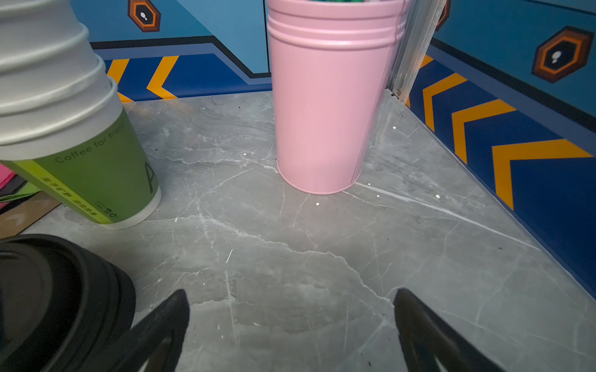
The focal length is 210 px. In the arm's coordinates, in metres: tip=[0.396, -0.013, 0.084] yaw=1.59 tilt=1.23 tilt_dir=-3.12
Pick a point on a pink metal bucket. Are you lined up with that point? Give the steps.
Pink metal bucket: at (322, 113)
Spot straight below the gripper: (290, 334)
Offset right in the image ≈ 0.026 m
Offset up in the image ≈ 0.123 m
Image right, in the arm's axes = (cos(yaw), sin(yaw)) = (cos(1.59), sin(1.59)) = (-0.019, 1.000)
Image up, in the arm's axes = (-sin(yaw), cos(yaw)) = (-1.000, -0.019)
Move = offset right · image right + offset up · image up = 0.026 · (-0.019, 1.000) + 0.123 · (-1.000, -0.019) = (-0.123, 0.024) m
New position = tip + move = (0.396, -0.013) + (-0.123, 0.024) = (0.273, 0.011) m
Distance to move = √((-0.123)² + 0.024²) = 0.125 m
Lined up (within 0.02 m)? 0.125 ≥ 0.02, so no
